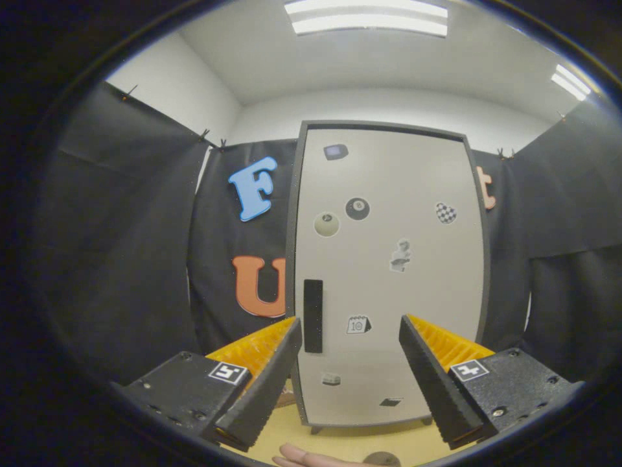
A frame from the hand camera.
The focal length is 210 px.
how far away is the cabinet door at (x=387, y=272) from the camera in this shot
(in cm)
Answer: around 31.0 centimeters
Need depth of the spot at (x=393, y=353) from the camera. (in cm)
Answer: around 28.3 centimeters
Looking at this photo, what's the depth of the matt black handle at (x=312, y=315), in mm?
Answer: around 302 millimeters
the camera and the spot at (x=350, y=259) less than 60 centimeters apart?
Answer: yes
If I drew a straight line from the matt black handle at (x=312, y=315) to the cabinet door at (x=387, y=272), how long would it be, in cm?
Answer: around 14.0 centimeters
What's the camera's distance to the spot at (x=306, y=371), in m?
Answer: around 0.303 meters
